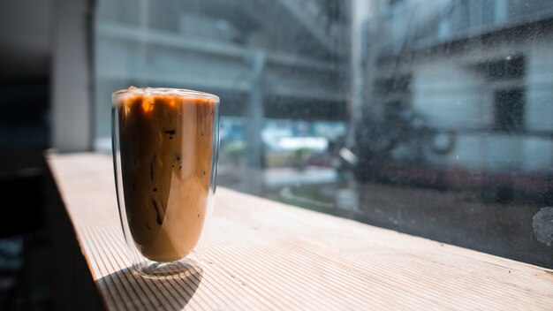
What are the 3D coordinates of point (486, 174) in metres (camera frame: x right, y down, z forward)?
(0.33, 0.03, 0.52)

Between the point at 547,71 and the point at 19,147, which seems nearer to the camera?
the point at 547,71

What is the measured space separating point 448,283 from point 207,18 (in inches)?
58.0

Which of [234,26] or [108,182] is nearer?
[108,182]

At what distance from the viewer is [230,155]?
4.82 ft

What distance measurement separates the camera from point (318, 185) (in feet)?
3.05

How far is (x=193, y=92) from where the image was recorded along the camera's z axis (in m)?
0.36

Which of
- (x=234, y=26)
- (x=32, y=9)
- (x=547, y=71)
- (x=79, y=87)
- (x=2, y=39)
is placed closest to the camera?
(x=547, y=71)

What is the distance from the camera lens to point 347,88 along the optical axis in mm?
844

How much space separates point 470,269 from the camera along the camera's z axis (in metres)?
0.40

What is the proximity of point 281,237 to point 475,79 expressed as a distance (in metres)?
0.40

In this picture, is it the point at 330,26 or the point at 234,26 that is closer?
the point at 330,26

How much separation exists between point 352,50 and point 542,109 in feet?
1.61

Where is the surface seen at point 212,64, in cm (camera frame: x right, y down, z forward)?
(-29, -42, 153)

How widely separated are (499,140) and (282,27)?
806 mm

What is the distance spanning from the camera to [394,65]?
2.35 feet

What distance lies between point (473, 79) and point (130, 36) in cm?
252

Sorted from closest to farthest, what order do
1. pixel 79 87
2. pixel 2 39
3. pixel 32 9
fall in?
pixel 79 87 → pixel 32 9 → pixel 2 39

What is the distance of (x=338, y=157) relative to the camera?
93 cm

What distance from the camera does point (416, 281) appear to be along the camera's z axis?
36 cm

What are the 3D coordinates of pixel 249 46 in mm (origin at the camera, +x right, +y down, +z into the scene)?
(-109, -440, 1337)

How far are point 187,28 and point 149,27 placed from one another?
23.1 inches

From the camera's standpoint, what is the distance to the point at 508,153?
19.4 inches
